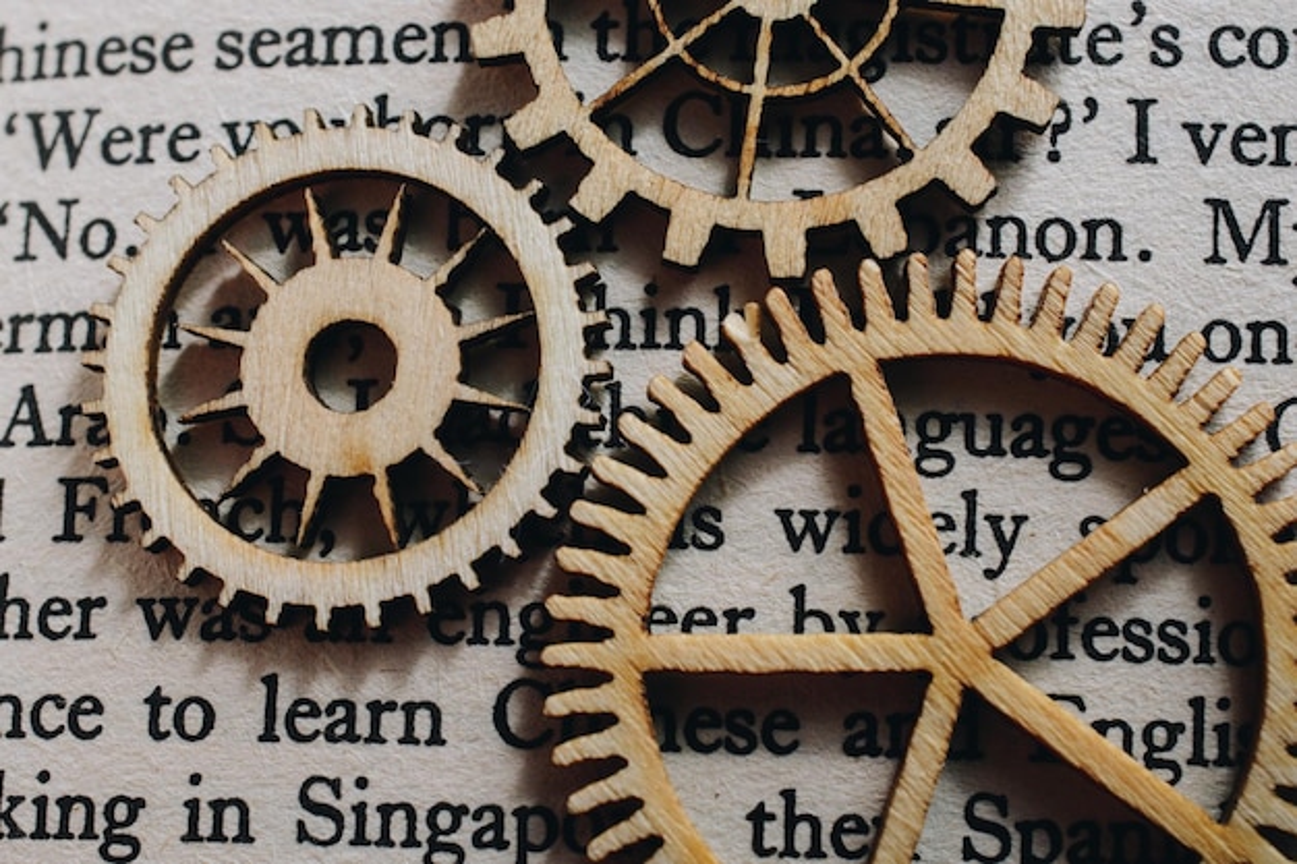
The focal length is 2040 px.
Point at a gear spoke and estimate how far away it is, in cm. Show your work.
Pixel: (788, 653)
Edge pixels: (643, 653), (931, 653)
Span in pixels = 931 - 643 = 288 px
Physical span ~ 1.3 cm
Depth = focal length * physical span / span in pixels = 2040 * 1.3 / 288 = 9.2 cm
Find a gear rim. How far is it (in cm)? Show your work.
Pixel: (168, 278)
Edge pixels: (148, 531), (537, 187)
Span in pixels = sqrt((537 - 148)**2 + (531 - 187)**2) = 519 px
Physical span ~ 2.5 cm
Depth = focal length * physical span / span in pixels = 2040 * 2.5 / 519 = 9.8 cm
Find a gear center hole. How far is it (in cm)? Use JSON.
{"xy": [351, 365], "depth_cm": 10.0}
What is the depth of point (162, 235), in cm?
9.9
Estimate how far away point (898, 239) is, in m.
0.096
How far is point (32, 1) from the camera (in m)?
0.106
